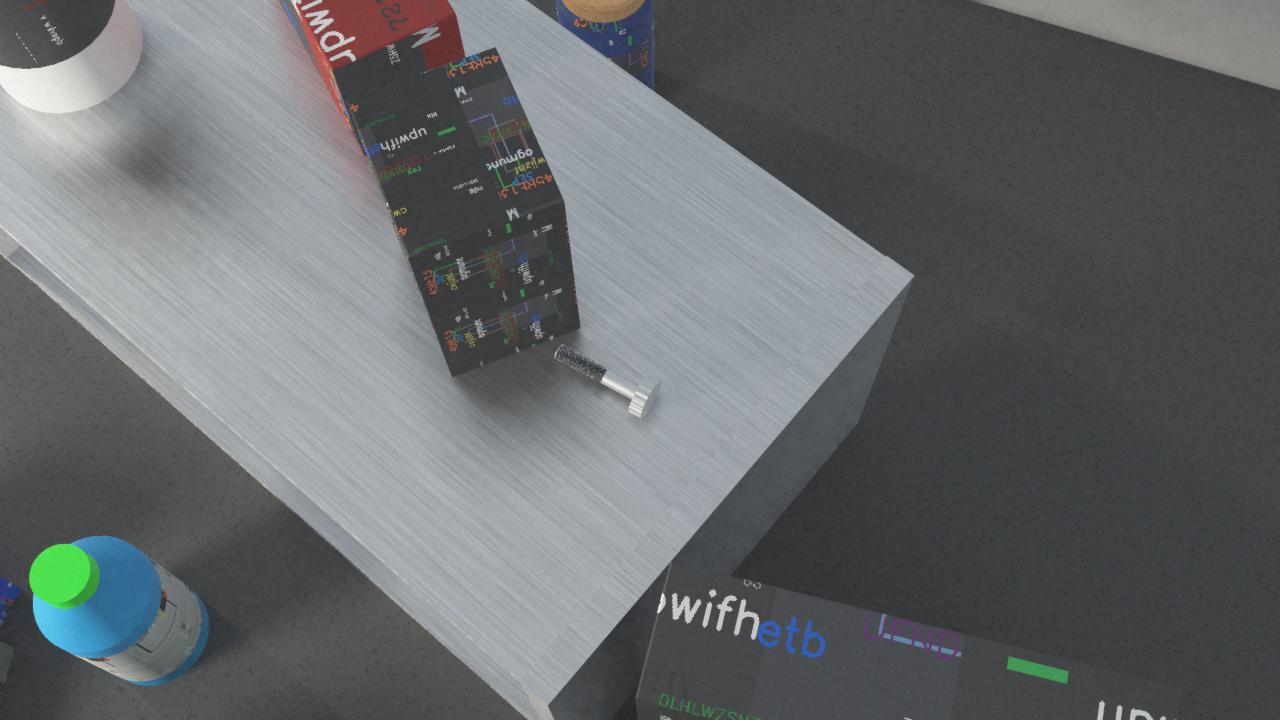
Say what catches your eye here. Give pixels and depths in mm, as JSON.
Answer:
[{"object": "bottle", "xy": [118, 610], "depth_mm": 727}, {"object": "bolt", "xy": [613, 380], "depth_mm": 654}]

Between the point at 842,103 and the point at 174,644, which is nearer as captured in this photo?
the point at 174,644

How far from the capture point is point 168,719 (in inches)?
32.21

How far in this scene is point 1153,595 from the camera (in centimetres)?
83.8

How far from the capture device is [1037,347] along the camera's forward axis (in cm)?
89.9

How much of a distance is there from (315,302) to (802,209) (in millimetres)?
242

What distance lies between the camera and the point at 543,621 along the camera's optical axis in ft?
2.05

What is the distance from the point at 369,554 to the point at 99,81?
11.95 inches

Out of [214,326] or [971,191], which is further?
[971,191]

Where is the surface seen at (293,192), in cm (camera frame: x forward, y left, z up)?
(70.8, 17.3, 8.3)

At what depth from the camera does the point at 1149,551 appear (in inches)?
33.39

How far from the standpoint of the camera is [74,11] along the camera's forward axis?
26.51 inches

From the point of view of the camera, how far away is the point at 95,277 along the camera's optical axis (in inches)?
27.24

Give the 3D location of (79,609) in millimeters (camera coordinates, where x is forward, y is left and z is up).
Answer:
(715, 282, -125)

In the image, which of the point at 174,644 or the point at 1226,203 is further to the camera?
the point at 1226,203

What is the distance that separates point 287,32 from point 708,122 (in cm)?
31.9

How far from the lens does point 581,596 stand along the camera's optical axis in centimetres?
63.0

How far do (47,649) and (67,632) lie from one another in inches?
5.02
